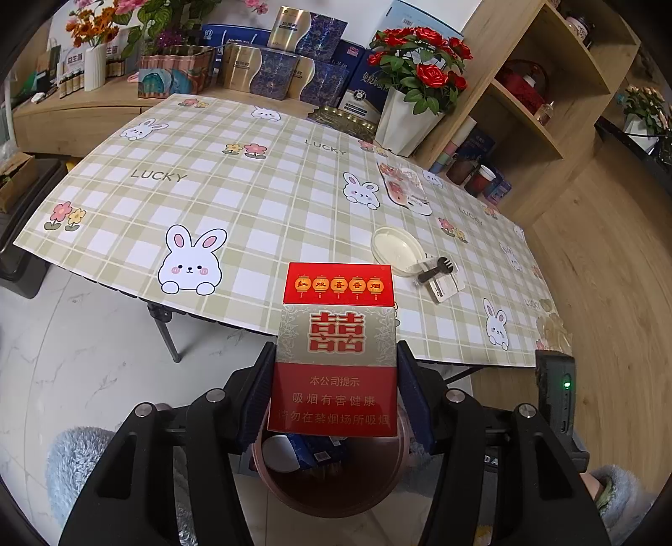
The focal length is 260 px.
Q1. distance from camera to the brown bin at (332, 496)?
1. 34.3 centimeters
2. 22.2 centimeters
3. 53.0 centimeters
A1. 1. 34.3 centimeters

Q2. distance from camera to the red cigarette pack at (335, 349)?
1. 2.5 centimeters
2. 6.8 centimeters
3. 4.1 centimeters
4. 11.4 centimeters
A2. 4. 11.4 centimeters

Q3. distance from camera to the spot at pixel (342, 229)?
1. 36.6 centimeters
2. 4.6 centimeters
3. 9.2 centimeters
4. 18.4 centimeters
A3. 1. 36.6 centimeters

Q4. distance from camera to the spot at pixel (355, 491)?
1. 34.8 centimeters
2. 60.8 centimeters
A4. 1. 34.8 centimeters

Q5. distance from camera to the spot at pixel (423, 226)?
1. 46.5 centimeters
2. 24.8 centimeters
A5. 1. 46.5 centimeters

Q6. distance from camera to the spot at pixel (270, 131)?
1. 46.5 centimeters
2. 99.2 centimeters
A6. 1. 46.5 centimeters

